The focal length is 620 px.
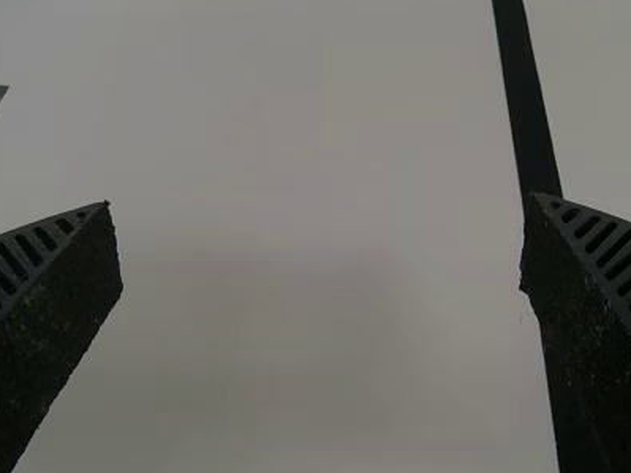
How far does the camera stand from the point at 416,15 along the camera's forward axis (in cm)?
46.8

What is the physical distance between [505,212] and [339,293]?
10.8 centimetres

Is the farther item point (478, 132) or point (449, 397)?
point (478, 132)

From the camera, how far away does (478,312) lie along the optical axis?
0.311 metres

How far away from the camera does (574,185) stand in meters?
0.357

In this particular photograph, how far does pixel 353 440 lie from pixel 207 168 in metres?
0.187

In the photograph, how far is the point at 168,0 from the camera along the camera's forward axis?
1.620 ft

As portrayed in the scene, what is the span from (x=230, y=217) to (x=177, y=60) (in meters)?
0.154

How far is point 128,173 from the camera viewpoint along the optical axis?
38.2cm

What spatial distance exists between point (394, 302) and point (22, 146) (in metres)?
0.256

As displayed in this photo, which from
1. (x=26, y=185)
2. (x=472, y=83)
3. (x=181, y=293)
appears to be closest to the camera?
(x=181, y=293)

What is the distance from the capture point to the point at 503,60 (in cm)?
42.9

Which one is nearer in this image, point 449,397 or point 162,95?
point 449,397

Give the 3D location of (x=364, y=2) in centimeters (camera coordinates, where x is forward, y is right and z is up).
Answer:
(48.1, 3.9, 18.3)

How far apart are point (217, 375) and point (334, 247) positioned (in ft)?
0.302

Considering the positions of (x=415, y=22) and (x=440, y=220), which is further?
(x=415, y=22)

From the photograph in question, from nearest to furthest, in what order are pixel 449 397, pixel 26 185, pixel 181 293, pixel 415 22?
pixel 449 397
pixel 181 293
pixel 26 185
pixel 415 22

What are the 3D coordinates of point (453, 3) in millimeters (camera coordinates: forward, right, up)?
(474, 108, 182)

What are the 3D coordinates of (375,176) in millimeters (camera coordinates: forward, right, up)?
(370, 36, 36)

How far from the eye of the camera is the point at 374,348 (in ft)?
0.995

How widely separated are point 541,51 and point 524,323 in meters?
0.226

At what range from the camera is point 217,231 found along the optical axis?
1.153 ft

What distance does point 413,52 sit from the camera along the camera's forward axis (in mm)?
440
